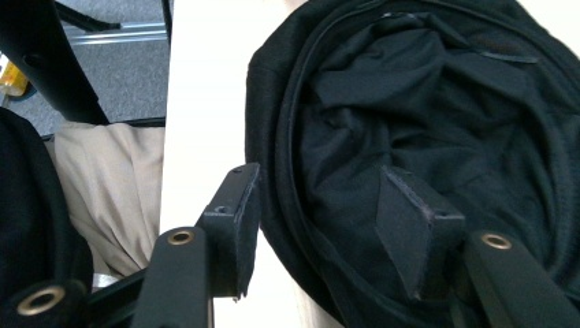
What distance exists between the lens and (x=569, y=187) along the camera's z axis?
17.6cm

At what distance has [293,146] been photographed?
0.169 metres

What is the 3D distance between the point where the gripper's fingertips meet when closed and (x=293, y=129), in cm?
5.3

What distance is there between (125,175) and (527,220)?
32.8 cm

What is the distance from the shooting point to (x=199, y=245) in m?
0.063

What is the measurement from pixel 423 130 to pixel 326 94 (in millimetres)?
66

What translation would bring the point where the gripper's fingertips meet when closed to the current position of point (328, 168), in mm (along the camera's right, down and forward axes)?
(13, -4, 51)

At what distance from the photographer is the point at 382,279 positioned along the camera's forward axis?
0.464 ft

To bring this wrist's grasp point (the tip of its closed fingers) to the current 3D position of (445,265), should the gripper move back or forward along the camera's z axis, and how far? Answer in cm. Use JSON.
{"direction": "back", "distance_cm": 4.2}

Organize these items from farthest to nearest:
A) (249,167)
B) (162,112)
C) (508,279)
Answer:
(162,112)
(249,167)
(508,279)

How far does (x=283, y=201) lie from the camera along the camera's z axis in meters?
0.147

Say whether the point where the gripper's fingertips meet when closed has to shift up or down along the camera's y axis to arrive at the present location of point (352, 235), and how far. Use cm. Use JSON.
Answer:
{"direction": "down", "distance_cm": 2.9}

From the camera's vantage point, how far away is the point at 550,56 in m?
0.190

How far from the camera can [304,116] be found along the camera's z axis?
176 millimetres

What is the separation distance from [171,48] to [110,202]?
0.521ft

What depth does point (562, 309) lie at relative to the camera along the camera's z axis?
0.047m

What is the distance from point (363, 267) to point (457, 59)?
145 millimetres

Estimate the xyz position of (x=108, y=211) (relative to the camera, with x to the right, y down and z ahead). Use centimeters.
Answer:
(-17.3, 4.5, 28.2)

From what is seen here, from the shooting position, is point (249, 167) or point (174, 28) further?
point (174, 28)

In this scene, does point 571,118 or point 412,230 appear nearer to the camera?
point 412,230

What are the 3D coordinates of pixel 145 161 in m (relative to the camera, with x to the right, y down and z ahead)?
(-0.145, -0.002, 0.300)

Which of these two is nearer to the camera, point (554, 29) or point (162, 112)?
point (554, 29)

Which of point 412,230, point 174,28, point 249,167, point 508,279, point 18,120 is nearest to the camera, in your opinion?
point 508,279

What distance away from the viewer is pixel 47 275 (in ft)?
0.751

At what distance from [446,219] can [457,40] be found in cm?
17.7

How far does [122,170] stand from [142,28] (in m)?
0.999

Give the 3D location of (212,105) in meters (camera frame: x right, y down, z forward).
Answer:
(-0.057, -0.043, 0.222)
